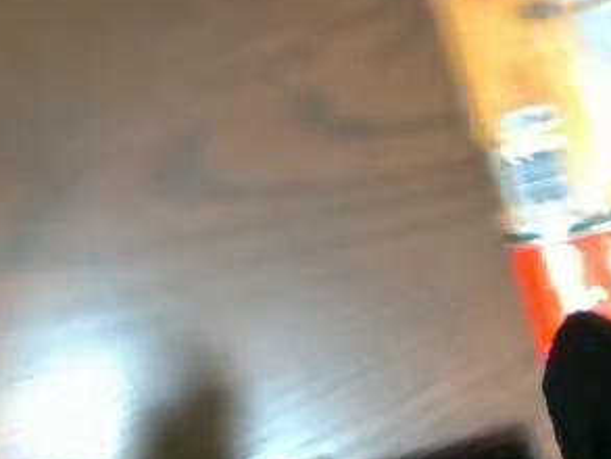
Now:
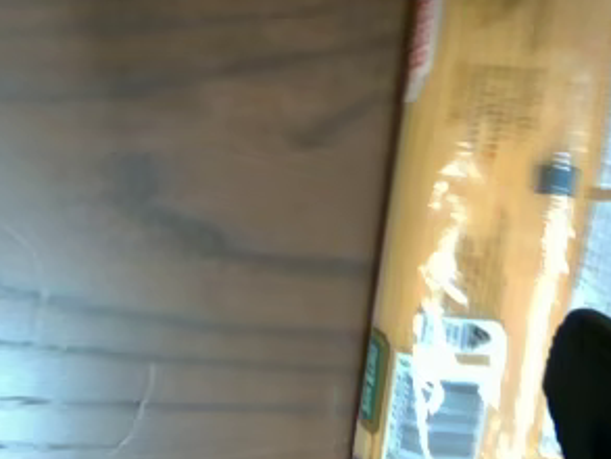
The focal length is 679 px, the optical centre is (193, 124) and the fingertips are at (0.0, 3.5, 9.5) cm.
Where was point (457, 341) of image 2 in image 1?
[530, 123]
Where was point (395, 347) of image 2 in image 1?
[490, 148]
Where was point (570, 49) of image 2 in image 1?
out of view
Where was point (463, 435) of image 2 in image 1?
[560, 181]
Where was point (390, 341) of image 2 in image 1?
[485, 145]
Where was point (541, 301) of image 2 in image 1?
[575, 79]
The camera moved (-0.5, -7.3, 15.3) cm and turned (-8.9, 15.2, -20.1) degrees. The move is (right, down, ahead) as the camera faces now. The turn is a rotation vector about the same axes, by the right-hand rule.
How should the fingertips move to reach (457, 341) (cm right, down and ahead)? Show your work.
Match in image 1: (530, 123)
Lens distortion: small
Without the rotation = (530, 123) rotated by (8.9, -15.2, 20.1) degrees = (330, 100)
Parallax in y = 100 - 341 = -241 px
Pixels from centre = 100 - 124 = -24 px
Depth = (focal length · move down - pixels from centre · move ahead) / parallax = (679 · (-7.3) - (-24) · 15.3) / (-241) = (-4956.7 - (-367.2)) / (-241) = -4589.5 / (-241) = 19.0 cm
Right of the camera = (x - centre x) · depth / focal length = (457 - 193) · 19.0 / 679 = 7.4 cm
Down from the camera = (y - centre y) · depth / focal length = (341 - 124) · 19.0 / 679 = 6.1 cm
Offset = (right, down, depth) - fingertips = (7.4, 6.1, 19.0) - (0.0, 3.5, 9.5) = (7.4, 2.6, 9.5) cm
Between the fingers? no
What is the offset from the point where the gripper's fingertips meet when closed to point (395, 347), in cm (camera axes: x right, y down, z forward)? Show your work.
Match in image 1: (490, 148)
Lens distortion: small
Without the rotation = (490, 148) rotated by (8.9, -15.2, 20.1) degrees = (290, 109)
Parallax in y = 109 - 347 = -238 px
Pixels from centre = 109 - 124 = -15 px
Depth = (focal length · move down - pixels from centre · move ahead) / parallax = (679 · (-7.3) - (-15) · 15.3) / (-238) = (-4956.7 - (-229.5)) / (-238) = -4727.2 / (-238) = 19.9 cm
Right of the camera = (x - centre x) · depth / focal length = (395 - 193) · 19.9 / 679 = 5.9 cm
Down from the camera = (y - centre y) · depth / focal length = (347 - 124) · 19.9 / 679 = 6.5 cm
Offset = (right, down, depth) - fingertips = (5.9, 6.5, 19.9) - (0.0, 3.5, 9.5) = (5.9, 3.0, 10.4) cm
Between the fingers? no
